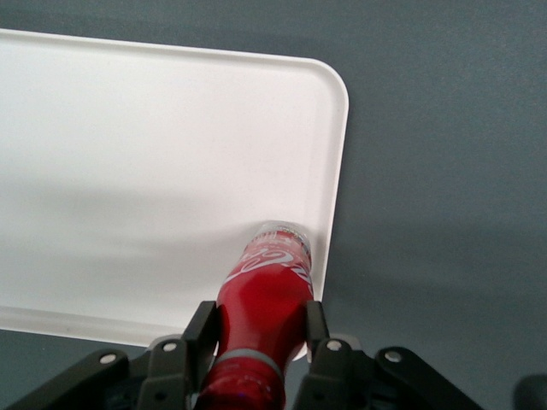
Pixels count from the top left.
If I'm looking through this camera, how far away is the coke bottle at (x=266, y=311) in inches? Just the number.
5.7
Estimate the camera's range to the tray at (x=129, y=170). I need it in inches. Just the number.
11.3
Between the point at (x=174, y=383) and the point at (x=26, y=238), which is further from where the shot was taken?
point at (x=26, y=238)
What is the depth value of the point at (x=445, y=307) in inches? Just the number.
12.1
